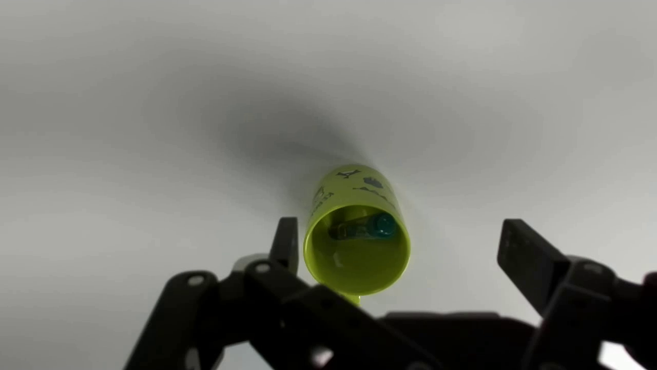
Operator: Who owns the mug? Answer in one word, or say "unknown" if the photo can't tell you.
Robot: Unknown
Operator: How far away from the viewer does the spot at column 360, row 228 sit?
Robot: ~30.1 cm
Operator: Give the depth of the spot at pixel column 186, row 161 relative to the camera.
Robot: ~37.6 cm
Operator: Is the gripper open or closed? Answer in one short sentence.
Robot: The gripper is open.
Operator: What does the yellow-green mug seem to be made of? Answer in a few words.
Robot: Probably glazed ceramic
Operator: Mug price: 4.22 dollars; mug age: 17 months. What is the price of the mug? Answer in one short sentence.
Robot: The mug's price is 4.22 dollars.
